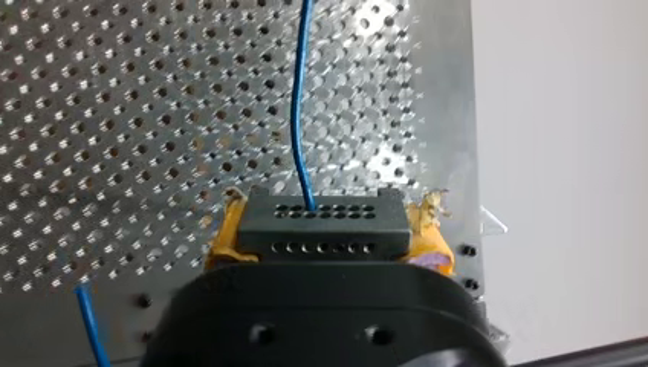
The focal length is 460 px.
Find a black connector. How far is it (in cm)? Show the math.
Pixel: (321, 237)
Opposite edges: (239, 225), (408, 225)
Size in pixels = 408 − 239 = 169 px
True size ≈ 4.4 cm
Distance = focal length × true size ÷ size in pixels = 460 × 4.4 ÷ 169 = 12.0 cm
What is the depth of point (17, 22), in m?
0.320
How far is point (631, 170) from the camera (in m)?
0.438
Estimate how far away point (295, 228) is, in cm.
11.7
